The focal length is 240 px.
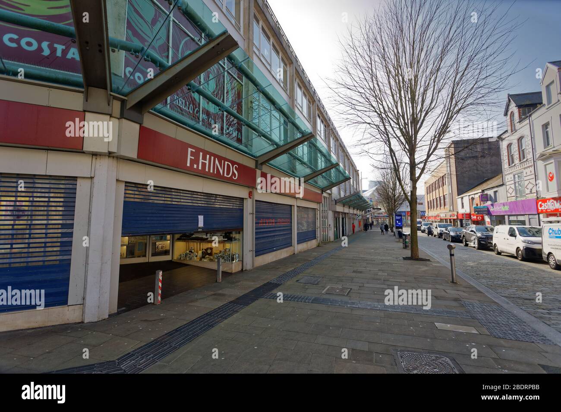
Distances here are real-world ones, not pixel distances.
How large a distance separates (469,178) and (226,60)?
47.3m

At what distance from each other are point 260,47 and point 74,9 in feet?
33.4

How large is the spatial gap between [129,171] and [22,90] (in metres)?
2.24

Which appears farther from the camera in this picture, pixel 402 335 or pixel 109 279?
pixel 109 279

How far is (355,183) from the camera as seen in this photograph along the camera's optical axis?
161ft

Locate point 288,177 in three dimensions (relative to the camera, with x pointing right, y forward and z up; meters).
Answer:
(0.49, 14.57, 1.73)

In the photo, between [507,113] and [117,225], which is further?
[507,113]

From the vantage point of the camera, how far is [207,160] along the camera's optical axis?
787 cm

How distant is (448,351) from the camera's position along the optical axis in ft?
12.4

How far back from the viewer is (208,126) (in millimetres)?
8141

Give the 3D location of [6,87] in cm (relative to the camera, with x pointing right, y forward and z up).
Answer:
(-511, 445, 222)

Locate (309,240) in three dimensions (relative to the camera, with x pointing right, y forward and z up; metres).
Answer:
(2.36, 19.31, -2.81)

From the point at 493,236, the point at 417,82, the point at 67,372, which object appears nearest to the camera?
the point at 67,372

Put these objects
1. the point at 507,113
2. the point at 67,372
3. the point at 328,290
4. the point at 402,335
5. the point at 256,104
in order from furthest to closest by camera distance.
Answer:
1. the point at 507,113
2. the point at 256,104
3. the point at 328,290
4. the point at 402,335
5. the point at 67,372

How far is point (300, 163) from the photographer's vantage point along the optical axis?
1490 centimetres

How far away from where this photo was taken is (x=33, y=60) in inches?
189

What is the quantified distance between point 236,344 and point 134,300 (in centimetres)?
402

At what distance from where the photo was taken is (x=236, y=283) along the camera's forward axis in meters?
8.27

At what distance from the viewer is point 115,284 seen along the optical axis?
5434mm

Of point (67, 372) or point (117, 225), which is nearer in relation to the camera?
point (67, 372)

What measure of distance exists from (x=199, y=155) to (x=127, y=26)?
139 inches

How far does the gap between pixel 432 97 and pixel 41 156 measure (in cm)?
1491

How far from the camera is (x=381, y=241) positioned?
997 inches
